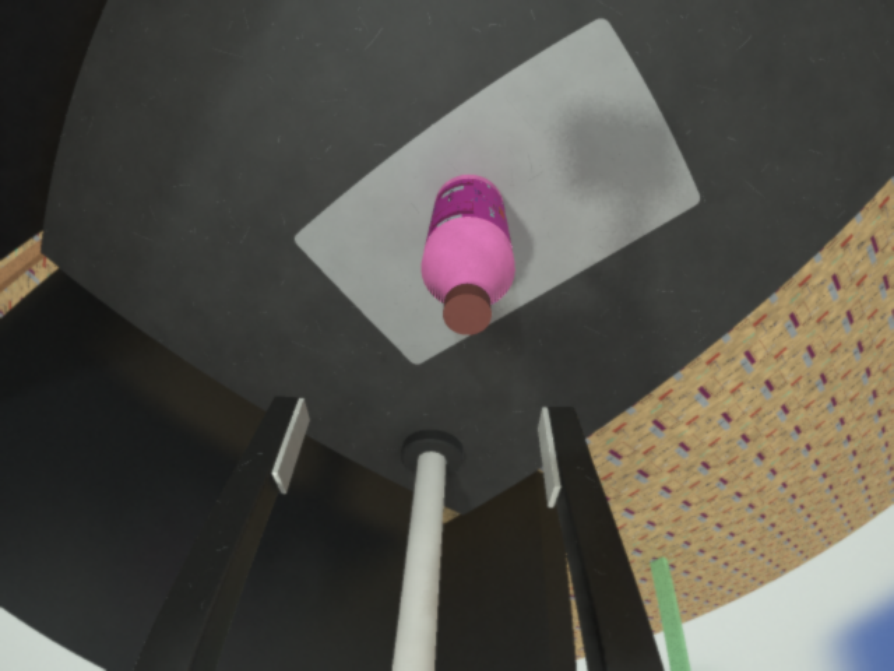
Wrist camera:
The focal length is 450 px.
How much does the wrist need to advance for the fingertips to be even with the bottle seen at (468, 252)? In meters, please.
Looking down the gripper's axis, the fingertips are behind the bottle seen at (468, 252) by 0.176 m.

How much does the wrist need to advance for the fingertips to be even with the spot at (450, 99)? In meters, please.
Looking down the gripper's axis, the fingertips are behind the spot at (450, 99) by 0.332 m.

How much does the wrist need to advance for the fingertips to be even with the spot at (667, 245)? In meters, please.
Looking down the gripper's axis, the fingertips are behind the spot at (667, 245) by 0.327 m.

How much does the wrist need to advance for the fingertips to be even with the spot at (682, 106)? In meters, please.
Looking down the gripper's axis, the fingertips are behind the spot at (682, 106) by 0.329 m.

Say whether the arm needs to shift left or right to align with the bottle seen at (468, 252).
The bottle seen at (468, 252) lies to the gripper's right.

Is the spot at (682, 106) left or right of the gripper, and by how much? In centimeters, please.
The arm's lateral step to align the jaws with the spot at (682, 106) is 22.2 cm right.

